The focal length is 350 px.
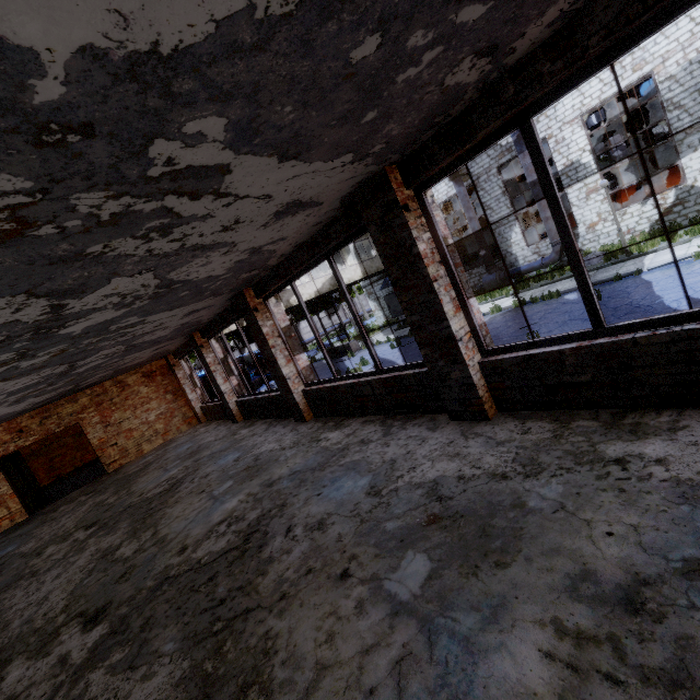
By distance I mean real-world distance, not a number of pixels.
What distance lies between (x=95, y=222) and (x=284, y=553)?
3.30 m

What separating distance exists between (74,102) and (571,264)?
12.1ft

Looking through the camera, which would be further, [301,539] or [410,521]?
[301,539]

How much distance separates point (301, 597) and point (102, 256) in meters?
3.26

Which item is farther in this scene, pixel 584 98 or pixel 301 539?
pixel 584 98

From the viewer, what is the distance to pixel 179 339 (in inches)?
440

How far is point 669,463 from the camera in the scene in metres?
2.53

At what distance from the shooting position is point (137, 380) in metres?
14.3

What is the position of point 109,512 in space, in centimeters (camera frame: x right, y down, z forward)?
(-538, 364, 784)

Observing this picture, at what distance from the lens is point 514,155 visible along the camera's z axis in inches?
792

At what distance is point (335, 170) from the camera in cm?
334

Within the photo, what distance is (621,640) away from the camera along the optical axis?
5.50ft

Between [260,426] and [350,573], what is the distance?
7061 millimetres

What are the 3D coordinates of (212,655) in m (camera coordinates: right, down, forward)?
(-1.05, 2.34, 2.68)

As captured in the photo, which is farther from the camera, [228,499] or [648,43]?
[648,43]

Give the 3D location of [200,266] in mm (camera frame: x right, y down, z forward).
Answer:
(-1891, -1060, 4434)

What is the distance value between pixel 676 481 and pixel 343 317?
5135 cm

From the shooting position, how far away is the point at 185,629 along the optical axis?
3092 mm

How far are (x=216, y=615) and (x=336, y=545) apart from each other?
119cm

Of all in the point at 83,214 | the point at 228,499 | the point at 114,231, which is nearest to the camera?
the point at 83,214

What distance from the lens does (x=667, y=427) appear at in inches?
113

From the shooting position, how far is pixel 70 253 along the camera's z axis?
2625 mm

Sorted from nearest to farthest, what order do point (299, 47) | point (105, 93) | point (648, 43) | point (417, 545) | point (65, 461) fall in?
1. point (105, 93)
2. point (299, 47)
3. point (417, 545)
4. point (648, 43)
5. point (65, 461)
